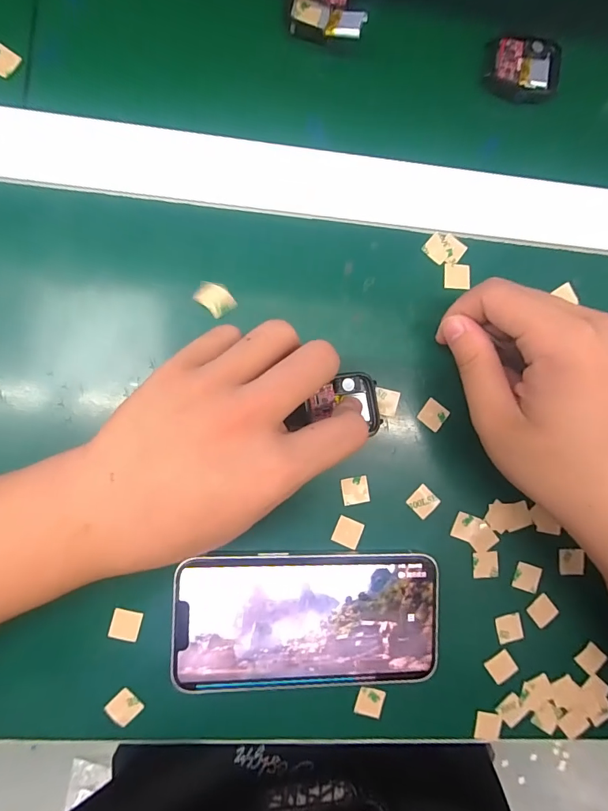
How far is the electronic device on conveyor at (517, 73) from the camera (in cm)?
25.7
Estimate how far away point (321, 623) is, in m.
0.226
